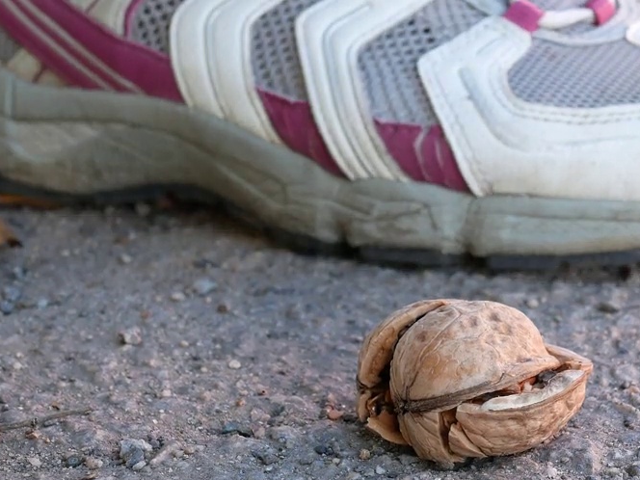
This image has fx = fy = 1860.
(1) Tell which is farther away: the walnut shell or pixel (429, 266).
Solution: Pixel (429, 266)
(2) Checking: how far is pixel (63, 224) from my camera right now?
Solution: Around 16.5 inches
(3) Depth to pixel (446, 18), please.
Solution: Around 15.5 inches
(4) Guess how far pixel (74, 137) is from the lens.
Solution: Around 16.2 inches
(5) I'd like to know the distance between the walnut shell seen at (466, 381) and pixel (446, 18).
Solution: Around 4.3 inches
